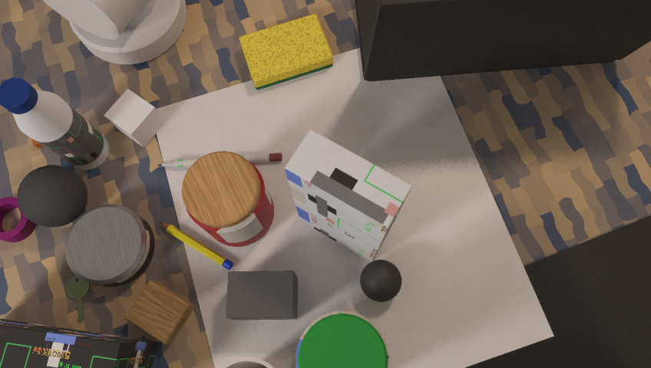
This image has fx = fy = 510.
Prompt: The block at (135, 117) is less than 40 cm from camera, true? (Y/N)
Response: N.

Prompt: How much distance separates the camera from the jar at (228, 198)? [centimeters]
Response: 47.0 cm.

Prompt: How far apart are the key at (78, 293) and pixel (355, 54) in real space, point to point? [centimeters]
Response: 41.4 cm.

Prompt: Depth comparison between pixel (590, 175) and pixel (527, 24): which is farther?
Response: Pixel (590, 175).

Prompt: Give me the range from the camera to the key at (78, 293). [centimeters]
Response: 55.0 cm.

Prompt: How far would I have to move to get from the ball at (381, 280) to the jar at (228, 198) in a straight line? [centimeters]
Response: 17.0 cm.

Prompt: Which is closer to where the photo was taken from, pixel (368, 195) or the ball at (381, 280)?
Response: Pixel (368, 195).

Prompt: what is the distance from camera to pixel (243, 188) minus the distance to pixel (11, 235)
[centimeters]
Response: -8.0 cm.

